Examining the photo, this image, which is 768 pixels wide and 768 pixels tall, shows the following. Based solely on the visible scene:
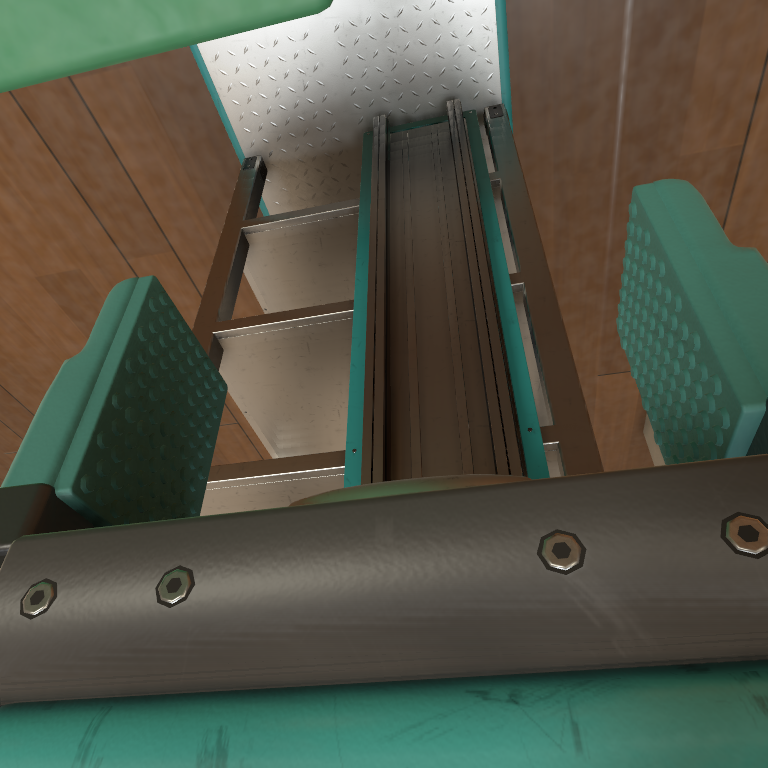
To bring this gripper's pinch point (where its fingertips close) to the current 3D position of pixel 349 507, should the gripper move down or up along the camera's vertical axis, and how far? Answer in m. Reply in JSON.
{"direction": "down", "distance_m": 0.032}

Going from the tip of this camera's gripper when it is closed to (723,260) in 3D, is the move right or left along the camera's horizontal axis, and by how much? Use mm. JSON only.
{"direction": "right", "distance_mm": 49}

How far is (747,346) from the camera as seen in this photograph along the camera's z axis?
0.261ft

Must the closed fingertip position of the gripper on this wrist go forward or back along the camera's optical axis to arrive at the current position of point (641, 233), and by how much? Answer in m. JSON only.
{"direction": "back", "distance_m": 0.026}

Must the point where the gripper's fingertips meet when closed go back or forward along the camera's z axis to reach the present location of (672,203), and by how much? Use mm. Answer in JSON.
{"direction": "back", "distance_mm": 29}

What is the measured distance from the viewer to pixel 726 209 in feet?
4.794

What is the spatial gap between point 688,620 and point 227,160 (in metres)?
1.472

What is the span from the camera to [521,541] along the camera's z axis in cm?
6.3

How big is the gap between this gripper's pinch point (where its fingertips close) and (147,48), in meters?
0.372

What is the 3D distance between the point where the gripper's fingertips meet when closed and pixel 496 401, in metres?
0.527

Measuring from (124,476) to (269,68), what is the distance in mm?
1151

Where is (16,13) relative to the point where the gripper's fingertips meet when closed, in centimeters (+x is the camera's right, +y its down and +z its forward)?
(-23.7, -21.9, 24.8)

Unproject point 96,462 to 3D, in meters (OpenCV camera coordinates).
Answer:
(-0.047, 0.013, 0.097)

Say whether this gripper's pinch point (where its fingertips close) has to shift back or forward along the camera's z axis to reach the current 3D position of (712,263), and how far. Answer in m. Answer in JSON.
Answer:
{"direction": "back", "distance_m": 0.040}

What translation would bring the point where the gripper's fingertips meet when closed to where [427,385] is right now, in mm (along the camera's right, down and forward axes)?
(50, 20, 592)

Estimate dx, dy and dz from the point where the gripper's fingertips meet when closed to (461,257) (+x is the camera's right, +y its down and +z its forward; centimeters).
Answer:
(11.0, -16.6, 73.0)

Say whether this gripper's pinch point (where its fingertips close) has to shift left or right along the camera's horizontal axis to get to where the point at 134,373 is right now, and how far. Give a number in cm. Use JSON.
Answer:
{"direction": "left", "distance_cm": 5.0}

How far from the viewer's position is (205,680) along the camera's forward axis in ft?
0.198

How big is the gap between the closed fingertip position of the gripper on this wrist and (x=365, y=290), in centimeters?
73.6

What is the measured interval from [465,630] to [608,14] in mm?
1368
